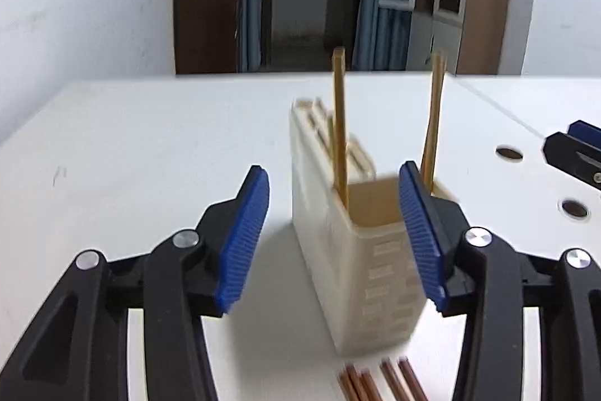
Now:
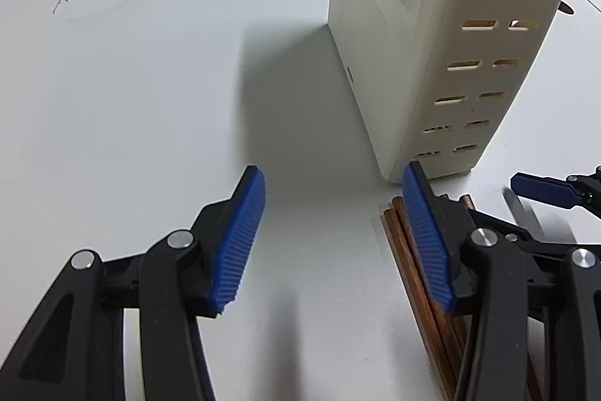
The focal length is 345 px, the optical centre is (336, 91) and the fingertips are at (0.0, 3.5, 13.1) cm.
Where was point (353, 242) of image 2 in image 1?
[315, 396]
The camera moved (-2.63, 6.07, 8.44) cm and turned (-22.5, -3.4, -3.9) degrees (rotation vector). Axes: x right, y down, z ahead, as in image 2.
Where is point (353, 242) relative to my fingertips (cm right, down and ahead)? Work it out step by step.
Match in image 1: (315, 396)
Lens distortion: too large to triangulate
Depth ~ 19.5 cm
Right of the camera ~ 1.0 cm
Down from the camera ~ 9.2 cm
Offset = (right, down, depth) - fingertips = (1.0, 9.2, 19.5) - (0.0, 3.5, 13.1) = (1.0, 5.7, 6.4) cm
Between the fingers? no
